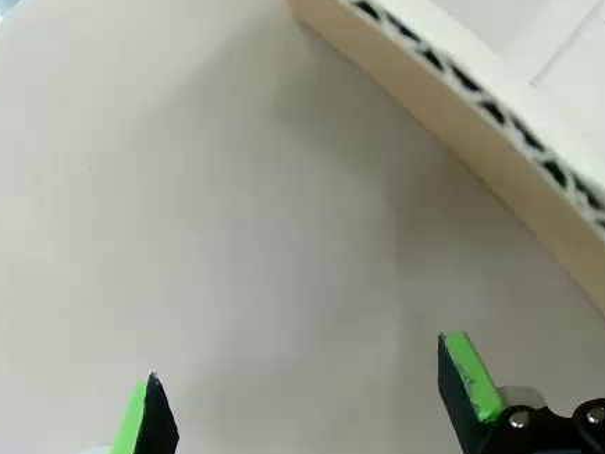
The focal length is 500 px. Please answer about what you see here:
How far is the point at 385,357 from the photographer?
239 mm

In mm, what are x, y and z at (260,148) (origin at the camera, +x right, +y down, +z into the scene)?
(-21, -40, 255)

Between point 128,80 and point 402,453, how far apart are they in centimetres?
25.1

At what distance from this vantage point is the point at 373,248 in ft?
0.802

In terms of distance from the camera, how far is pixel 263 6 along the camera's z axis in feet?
0.857

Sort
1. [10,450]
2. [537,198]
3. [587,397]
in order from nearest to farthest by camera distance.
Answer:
[537,198] → [587,397] → [10,450]

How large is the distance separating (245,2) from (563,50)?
0.180 meters

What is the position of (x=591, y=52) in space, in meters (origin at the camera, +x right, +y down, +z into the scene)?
(0.163, -0.093, 0.236)

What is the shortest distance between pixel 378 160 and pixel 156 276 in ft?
0.424

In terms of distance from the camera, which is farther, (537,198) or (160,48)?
(160,48)

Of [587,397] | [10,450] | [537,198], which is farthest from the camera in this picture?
[10,450]

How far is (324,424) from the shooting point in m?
0.240

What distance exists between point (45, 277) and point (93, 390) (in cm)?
7.1

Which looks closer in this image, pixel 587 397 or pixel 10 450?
pixel 587 397

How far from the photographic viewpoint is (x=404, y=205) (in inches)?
9.62

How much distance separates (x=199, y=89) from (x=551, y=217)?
0.189m

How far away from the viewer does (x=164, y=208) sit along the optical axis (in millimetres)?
259

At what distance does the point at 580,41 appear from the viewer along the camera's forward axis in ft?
0.778

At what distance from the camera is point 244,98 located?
10.18 inches

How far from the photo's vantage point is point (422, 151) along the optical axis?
0.804 ft

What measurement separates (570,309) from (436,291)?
0.073 metres

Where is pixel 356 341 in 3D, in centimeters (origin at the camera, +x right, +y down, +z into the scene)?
(2.7, 5.6, 24.2)
